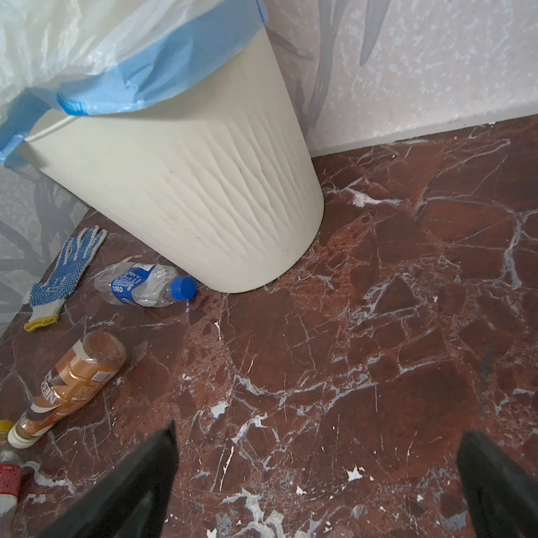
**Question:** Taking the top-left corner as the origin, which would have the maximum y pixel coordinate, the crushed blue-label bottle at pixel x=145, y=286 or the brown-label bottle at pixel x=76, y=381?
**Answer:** The brown-label bottle.

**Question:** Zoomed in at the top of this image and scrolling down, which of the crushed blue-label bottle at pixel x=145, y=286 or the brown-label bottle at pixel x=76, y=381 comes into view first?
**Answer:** The crushed blue-label bottle.

